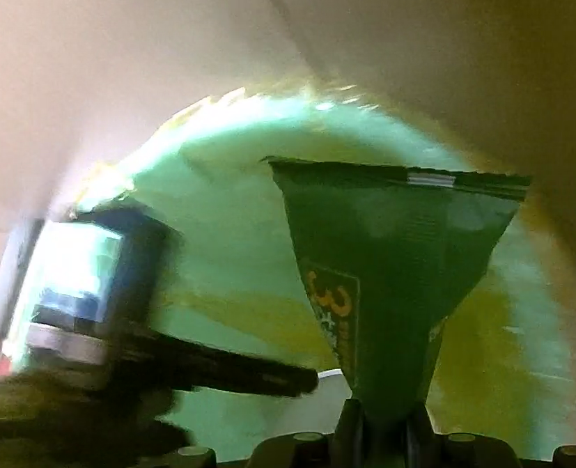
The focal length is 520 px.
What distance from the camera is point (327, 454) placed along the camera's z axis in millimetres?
91

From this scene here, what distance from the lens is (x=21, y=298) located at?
115.6 cm

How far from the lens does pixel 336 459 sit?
0.09m

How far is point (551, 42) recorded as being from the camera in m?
0.18

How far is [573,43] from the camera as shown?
0.565 ft

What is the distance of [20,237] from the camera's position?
115.7cm

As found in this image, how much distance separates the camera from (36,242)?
1180 millimetres
